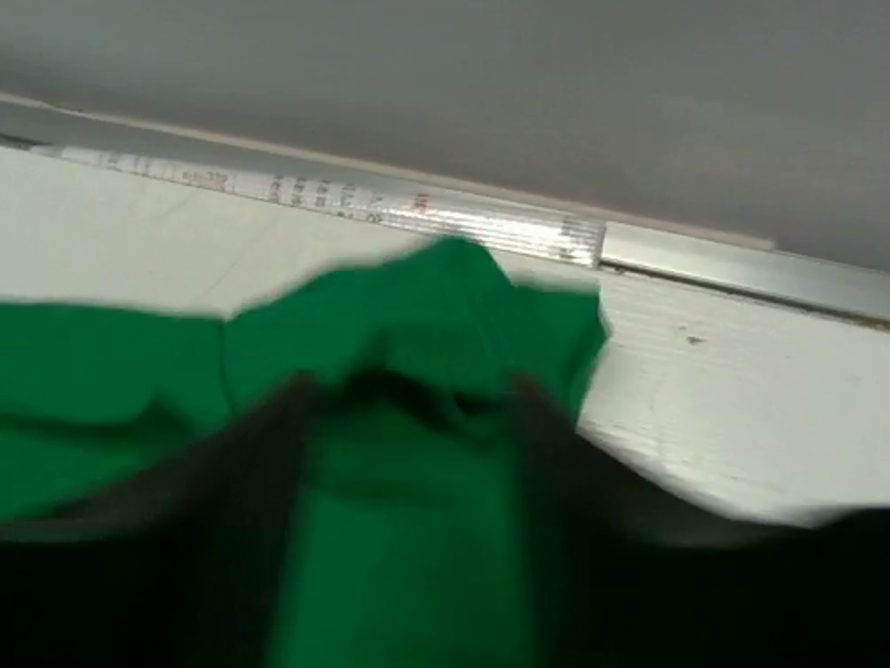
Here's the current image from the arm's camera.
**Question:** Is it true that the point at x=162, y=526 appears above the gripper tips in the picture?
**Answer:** No.

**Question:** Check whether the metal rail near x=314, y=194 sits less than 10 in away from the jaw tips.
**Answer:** Yes.

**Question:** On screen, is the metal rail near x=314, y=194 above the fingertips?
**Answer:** Yes.

